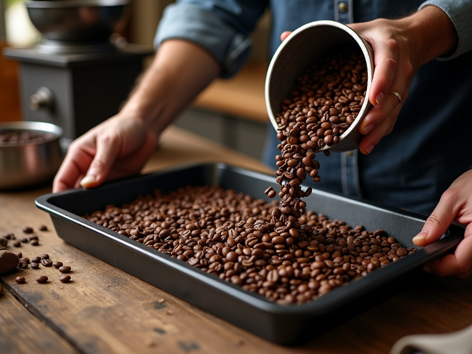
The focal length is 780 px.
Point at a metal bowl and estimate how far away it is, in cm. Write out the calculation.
Location: (305, 57)
Opposite edges: (305, 24), (329, 150)
Size in pixels = √((329 − 305)² + (150 − 24)²) = 128 px
Actual size ≈ 12.4 cm
Distance = focal length × actual size ÷ size in pixels = 780 × 12.4 ÷ 128 = 75.6 cm
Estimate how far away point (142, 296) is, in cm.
66.6
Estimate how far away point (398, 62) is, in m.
0.674
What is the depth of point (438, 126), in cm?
85.6
